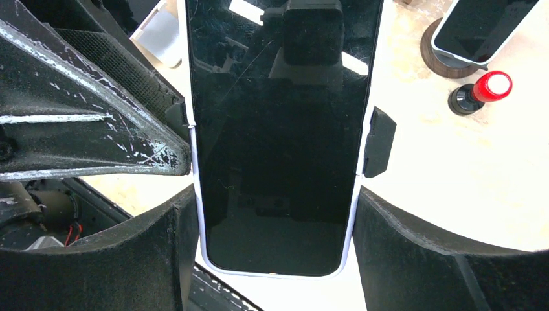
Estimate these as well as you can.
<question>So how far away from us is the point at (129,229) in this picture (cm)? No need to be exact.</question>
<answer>Estimated at 9 cm.</answer>
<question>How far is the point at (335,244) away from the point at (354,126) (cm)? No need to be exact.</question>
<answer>roughly 6 cm</answer>
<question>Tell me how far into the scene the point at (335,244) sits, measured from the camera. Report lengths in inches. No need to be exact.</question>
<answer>Somewhere near 5 in.</answer>
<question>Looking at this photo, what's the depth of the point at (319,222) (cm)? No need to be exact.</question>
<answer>Depth: 13 cm.</answer>
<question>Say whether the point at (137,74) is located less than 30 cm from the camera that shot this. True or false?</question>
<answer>True.</answer>
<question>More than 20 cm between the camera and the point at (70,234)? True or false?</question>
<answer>True.</answer>
